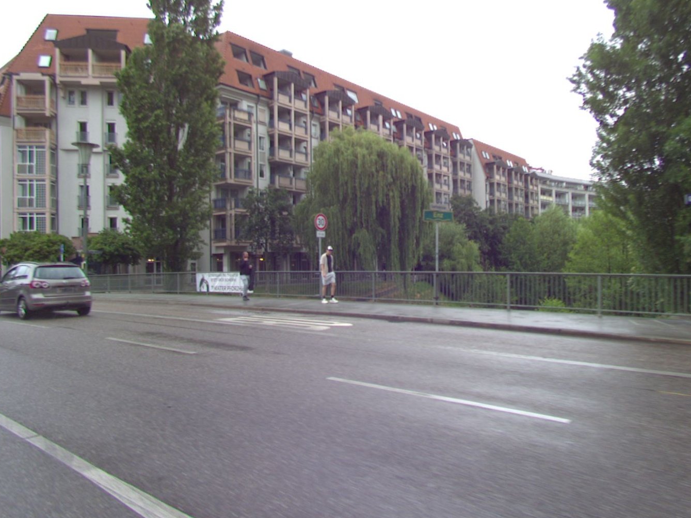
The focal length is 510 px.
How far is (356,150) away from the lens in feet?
145

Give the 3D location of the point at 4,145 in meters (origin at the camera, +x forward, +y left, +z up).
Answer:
(48.80, 31.21, 10.14)

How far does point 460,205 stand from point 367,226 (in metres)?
26.3

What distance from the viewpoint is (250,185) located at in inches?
1944

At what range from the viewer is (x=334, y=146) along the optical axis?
146ft

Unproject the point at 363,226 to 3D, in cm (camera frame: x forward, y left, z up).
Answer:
(4464, -160, 279)

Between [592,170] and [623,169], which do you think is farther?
[592,170]

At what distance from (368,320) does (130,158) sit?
87.4ft

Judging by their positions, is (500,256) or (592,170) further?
(500,256)

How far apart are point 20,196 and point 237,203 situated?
18.1m

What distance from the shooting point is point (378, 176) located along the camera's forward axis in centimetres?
4438

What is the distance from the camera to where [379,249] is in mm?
46735

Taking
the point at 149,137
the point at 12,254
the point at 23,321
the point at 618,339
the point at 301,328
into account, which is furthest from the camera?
the point at 12,254

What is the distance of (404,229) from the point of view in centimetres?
4705

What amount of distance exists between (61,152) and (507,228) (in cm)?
5613

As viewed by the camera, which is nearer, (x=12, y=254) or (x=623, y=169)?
(x=623, y=169)

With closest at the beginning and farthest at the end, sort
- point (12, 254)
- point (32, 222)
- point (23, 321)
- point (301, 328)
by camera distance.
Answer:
point (301, 328), point (23, 321), point (12, 254), point (32, 222)

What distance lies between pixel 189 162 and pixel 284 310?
21.3 meters

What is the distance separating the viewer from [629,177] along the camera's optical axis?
17.3 metres

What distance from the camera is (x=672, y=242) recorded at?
15.6 m

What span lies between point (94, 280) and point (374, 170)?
3221 cm

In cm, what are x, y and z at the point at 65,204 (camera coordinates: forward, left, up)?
(4651, 2448, 465)

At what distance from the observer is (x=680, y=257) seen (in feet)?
50.8
